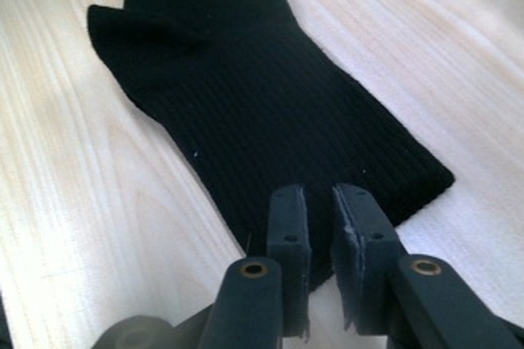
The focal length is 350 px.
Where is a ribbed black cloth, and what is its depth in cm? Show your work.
Position in the image: (274, 124)
Endpoints: (188, 159), (324, 56)
Size in pixels = sqrt((324 - 188)^2 + (159 - 56)^2) = 171 px
Actual size ≈ 7.5 cm
Distance from the camera = focal length * actual size / size in pixels = 350 * 7.5 / 171 = 15.4 cm
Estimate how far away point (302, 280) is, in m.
0.074
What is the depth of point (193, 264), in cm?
13.7
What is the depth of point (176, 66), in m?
0.168
